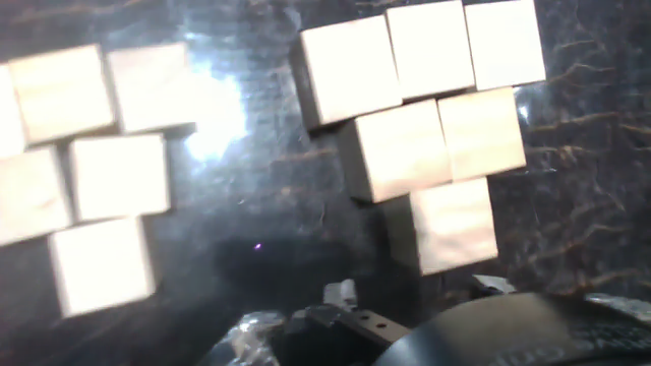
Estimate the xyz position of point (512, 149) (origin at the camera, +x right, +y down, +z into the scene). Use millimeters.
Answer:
(132, -26, 338)

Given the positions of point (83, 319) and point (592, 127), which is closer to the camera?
point (83, 319)

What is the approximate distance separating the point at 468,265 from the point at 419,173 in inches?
4.76

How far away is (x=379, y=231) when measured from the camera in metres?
0.374

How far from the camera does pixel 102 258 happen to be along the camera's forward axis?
0.916 ft

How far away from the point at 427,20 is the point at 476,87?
0.059 meters

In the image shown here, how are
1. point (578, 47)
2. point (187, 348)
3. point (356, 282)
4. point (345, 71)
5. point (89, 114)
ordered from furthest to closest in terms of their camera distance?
point (578, 47), point (356, 282), point (187, 348), point (345, 71), point (89, 114)

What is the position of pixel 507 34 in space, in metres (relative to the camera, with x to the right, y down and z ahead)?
(0.127, -0.111, 0.337)

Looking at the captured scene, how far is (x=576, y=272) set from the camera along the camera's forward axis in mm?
420

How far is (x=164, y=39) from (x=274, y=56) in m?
0.079

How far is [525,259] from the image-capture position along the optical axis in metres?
0.407

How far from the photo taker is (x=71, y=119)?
0.896 ft

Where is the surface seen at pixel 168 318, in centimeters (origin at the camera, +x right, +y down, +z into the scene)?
(-11.9, 9.6, 33.5)

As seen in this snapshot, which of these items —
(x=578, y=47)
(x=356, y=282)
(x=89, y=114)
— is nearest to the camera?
(x=89, y=114)

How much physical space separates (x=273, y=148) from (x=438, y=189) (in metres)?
0.127

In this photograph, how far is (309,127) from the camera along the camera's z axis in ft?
1.128

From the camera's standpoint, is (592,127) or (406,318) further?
(592,127)

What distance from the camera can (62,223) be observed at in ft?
0.898

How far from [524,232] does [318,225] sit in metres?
0.185

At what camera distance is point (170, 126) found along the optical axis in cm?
28.8

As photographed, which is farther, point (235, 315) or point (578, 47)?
point (578, 47)

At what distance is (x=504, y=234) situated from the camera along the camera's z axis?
15.80 inches

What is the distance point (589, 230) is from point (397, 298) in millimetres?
194
